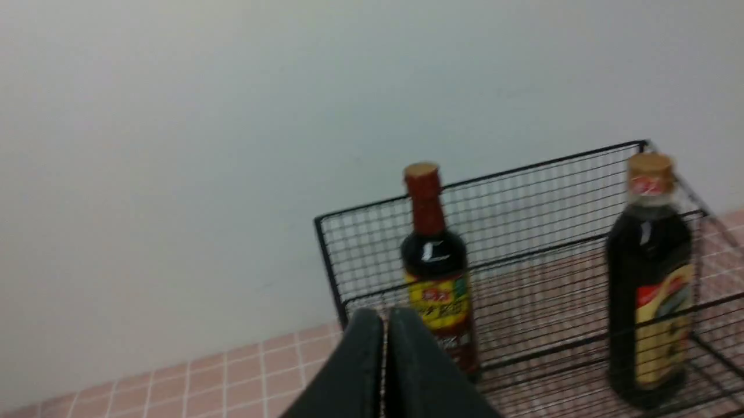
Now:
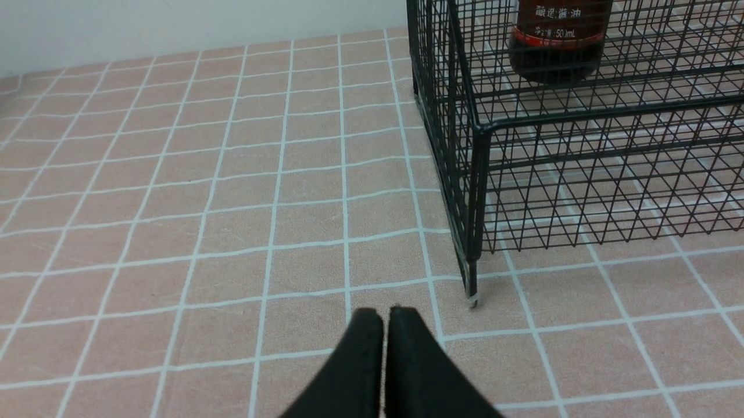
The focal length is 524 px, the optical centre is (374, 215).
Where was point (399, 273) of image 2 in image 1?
out of view
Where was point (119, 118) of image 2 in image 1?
out of view
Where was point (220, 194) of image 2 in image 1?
out of view
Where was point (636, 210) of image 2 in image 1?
out of view
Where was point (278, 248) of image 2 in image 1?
out of view
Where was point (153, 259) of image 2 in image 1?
out of view
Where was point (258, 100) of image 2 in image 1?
[242, 411]
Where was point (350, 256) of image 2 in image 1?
out of view
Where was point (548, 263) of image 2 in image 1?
out of view
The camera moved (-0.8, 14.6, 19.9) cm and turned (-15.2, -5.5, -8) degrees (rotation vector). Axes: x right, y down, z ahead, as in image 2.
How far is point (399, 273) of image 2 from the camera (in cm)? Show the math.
Match in image 1: out of view, so can't triangulate
Estimated depth ~ 30.9 cm
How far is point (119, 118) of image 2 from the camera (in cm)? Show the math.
Match in image 1: out of view, so can't triangulate
Estimated depth ~ 47.6 cm
